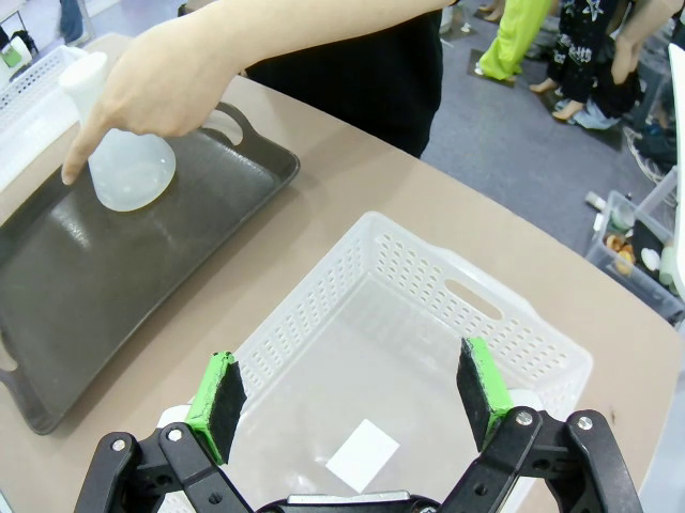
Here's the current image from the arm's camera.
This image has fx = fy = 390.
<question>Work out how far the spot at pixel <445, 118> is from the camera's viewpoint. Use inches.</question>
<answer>66.5</answer>
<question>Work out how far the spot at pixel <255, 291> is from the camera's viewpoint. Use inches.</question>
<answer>14.0</answer>
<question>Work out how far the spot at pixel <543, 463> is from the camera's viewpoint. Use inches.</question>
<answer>3.3</answer>
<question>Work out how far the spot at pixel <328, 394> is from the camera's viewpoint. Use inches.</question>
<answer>12.1</answer>
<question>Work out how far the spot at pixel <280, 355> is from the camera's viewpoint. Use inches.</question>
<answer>12.0</answer>
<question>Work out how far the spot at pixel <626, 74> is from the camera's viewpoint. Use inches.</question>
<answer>55.1</answer>
